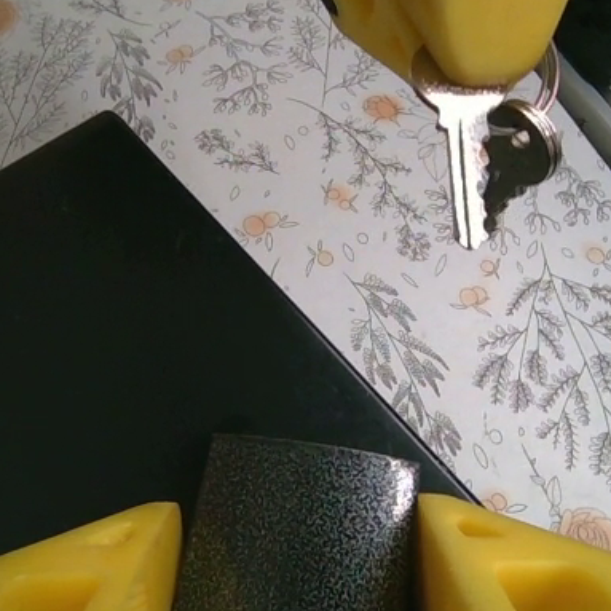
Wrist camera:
Operator: If this photo were rotated 90 degrees counterclockwise, would the padlock @ [294, 573] be above or below the key @ [463, 174]?
A. above
B. below
Robot: B
Operator: Knock the padlock @ [294, 573] into the key @ [463, 174]: which way does the key @ [463, 174] go on camera, left or right?
A. right
B. left
Robot: A
